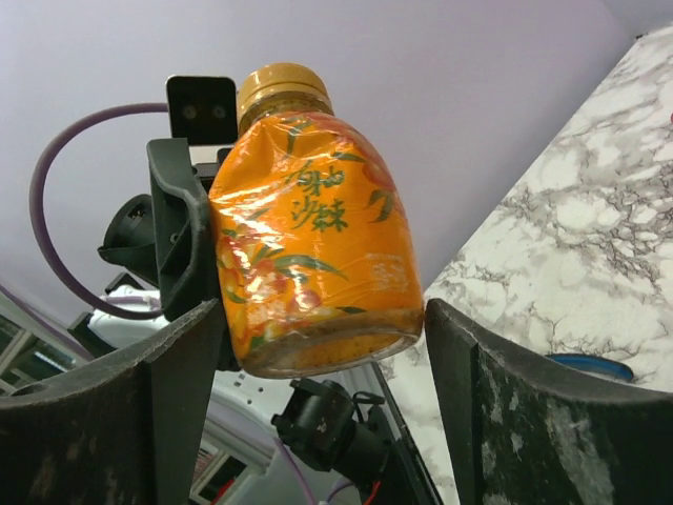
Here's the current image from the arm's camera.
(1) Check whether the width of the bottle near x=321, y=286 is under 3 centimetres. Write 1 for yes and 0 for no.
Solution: 0
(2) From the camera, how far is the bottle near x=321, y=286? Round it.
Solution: approximately 12 centimetres
